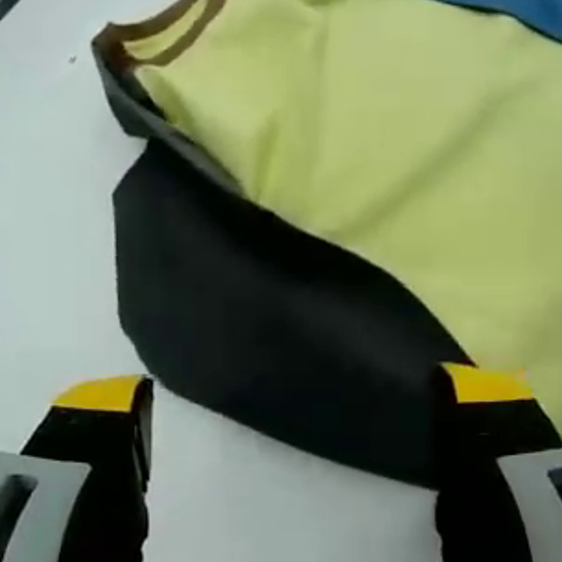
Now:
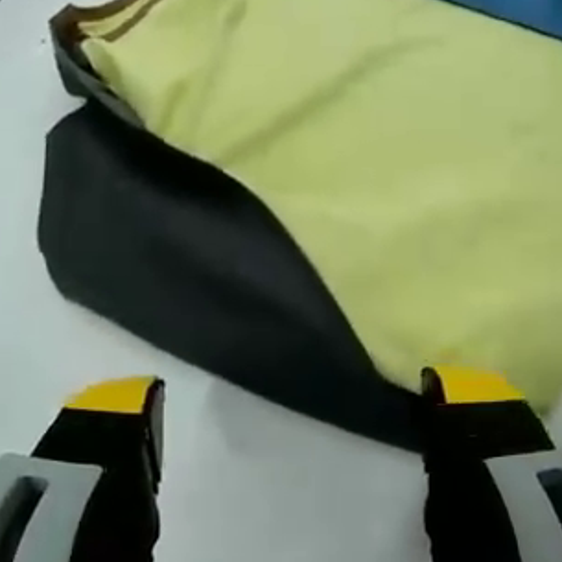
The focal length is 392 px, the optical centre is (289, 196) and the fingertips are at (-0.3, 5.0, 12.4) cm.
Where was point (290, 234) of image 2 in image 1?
[434, 321]
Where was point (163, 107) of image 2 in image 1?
[254, 155]
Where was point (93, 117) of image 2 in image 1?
[170, 172]
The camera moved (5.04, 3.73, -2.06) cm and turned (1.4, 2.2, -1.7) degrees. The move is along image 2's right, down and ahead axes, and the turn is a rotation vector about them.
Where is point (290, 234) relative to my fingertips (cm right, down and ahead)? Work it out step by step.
In image 1: (434, 321)
Lens distortion: too large to triangulate
Depth ≈ 15.9 cm
Right of the camera = (x - centre x) · depth / focal length = (290 - 289) · 15.9 / 392 = 0.0 cm
Down from the camera = (y - centre y) · depth / focal length = (234 - 196) · 15.9 / 392 = 1.5 cm
Offset = (right, down, depth) - fingertips = (0.0, 1.5, 15.9) - (-0.3, 5.0, 12.4) = (0.3, -3.5, 3.5) cm
Is that point where the fingertips would close? no
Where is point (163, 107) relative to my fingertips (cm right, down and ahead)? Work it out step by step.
In image 1: (254, 155)
Lens distortion: too large to triangulate
Depth ≈ 22.2 cm
Right of the camera ≈ -7.6 cm
Down from the camera ≈ -5.3 cm
Offset = (right, down, depth) - fingertips = (-7.6, -5.3, 22.2) - (-0.3, 5.0, 12.4) = (-7.3, -10.3, 9.8) cm
Is that point where the fingertips would close? no
